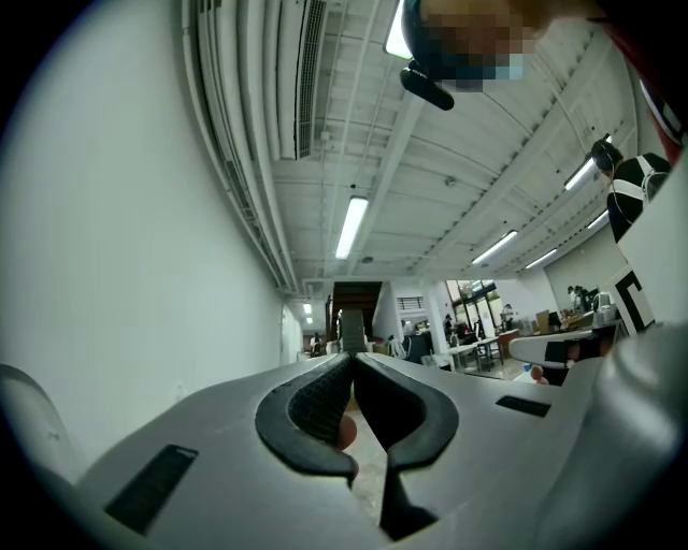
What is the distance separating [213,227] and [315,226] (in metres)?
1.327

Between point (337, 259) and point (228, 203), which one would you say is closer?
point (228, 203)

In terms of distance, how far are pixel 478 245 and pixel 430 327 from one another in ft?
6.781

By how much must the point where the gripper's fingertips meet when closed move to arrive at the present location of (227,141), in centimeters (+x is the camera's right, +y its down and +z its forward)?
(-97.2, -110.0, 77.1)

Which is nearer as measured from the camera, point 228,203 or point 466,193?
point 228,203

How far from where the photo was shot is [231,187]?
1.214m

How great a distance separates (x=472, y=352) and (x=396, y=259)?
2.764 m

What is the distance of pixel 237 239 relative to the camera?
1.611 metres

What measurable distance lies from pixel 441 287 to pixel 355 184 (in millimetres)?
3712

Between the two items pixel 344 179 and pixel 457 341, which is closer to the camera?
pixel 344 179

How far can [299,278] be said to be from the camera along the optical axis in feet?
10.873

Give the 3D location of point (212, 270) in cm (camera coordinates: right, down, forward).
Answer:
(-120.3, -2.9, 117.3)

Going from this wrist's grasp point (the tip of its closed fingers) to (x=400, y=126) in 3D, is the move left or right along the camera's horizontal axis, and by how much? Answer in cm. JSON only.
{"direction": "right", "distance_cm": 41.4}

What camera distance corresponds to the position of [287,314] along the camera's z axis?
12.188ft

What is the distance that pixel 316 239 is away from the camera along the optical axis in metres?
2.492

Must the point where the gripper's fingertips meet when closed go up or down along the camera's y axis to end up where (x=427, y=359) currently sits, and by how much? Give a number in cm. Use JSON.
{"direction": "down", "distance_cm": 156.2}

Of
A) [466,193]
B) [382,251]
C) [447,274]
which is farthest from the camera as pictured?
[447,274]

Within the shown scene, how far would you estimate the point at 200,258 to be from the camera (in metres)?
1.005

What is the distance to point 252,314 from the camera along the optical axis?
6.633ft

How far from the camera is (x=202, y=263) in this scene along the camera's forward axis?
103.7 cm

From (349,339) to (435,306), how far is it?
208.3 centimetres

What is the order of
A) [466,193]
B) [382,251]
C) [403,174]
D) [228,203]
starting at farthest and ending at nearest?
1. [382,251]
2. [466,193]
3. [403,174]
4. [228,203]

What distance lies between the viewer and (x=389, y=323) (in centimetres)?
354.3

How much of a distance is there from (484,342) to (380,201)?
3990mm

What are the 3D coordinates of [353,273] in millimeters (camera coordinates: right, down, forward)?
(77, -2, 3585)

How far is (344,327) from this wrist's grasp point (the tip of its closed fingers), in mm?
3124

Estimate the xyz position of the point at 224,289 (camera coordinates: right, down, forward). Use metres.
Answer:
(-1.233, 0.158, 1.359)
